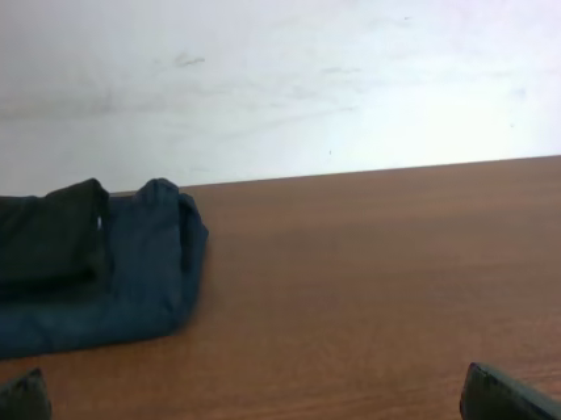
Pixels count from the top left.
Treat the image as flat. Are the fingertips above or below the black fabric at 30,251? The fingertips appear below the black fabric at 30,251 in the image.
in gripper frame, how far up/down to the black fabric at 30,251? Shift 10.4 centimetres down.
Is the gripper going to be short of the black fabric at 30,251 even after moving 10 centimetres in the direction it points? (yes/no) yes
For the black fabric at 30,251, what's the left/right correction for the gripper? Around 20.1 centimetres left.
